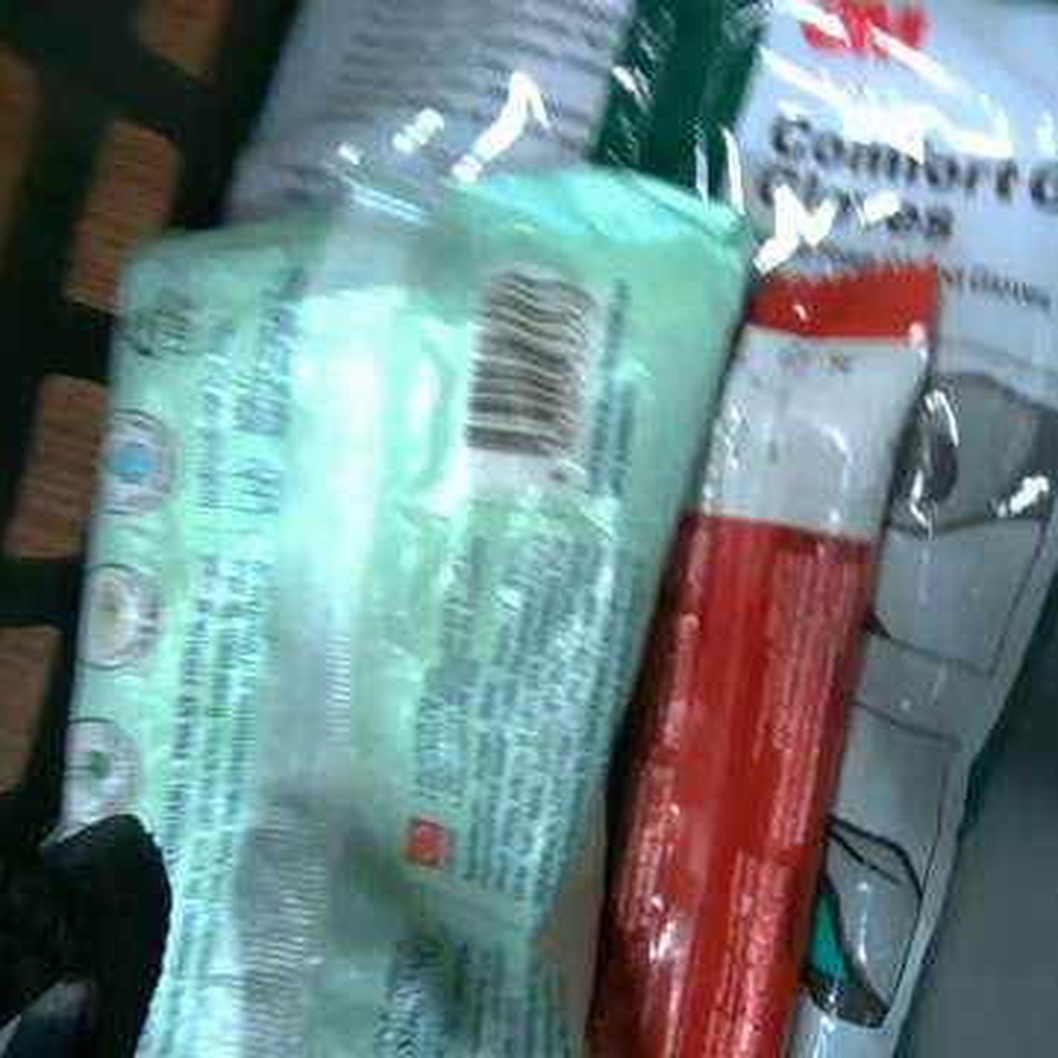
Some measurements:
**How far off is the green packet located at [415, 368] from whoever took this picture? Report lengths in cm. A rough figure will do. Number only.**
11

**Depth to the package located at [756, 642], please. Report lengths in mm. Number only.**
114

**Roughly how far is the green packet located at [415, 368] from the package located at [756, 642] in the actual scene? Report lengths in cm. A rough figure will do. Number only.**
5

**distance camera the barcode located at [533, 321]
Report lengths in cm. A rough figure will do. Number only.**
11

